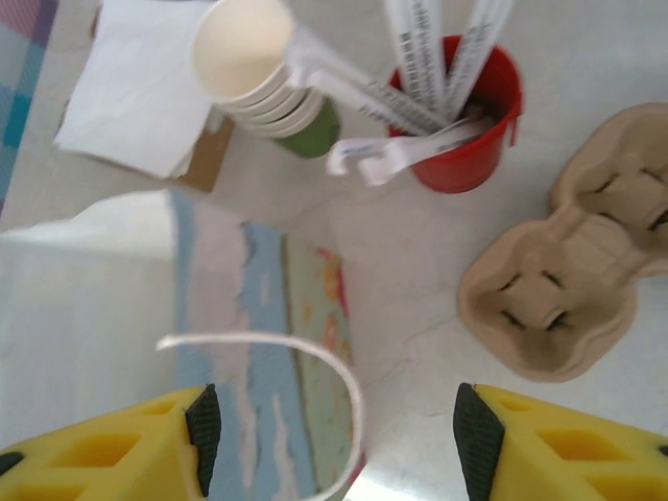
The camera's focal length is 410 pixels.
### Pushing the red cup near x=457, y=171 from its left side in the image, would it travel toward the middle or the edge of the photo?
The edge

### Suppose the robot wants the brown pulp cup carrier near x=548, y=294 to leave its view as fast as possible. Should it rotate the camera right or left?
Left

